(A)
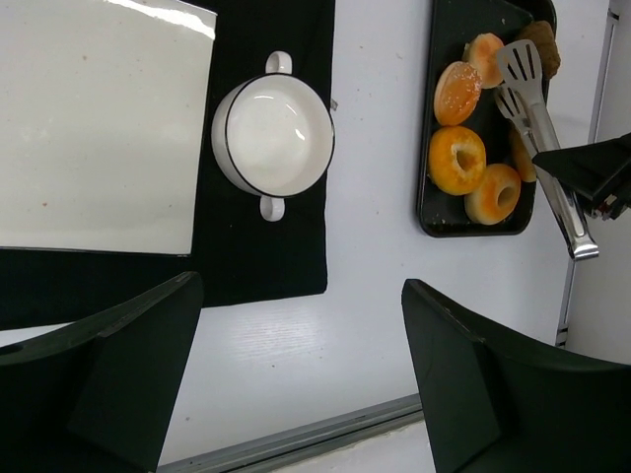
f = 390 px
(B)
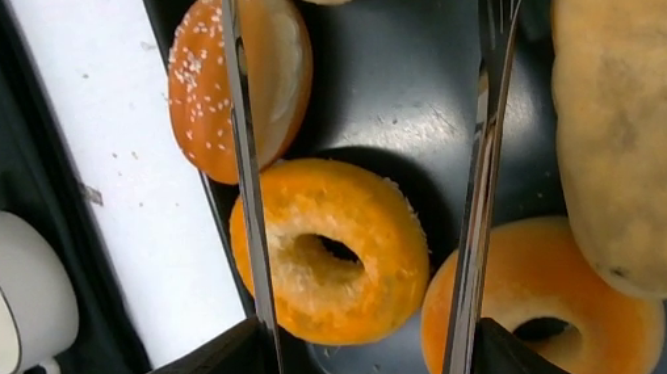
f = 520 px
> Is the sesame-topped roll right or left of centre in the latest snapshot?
left
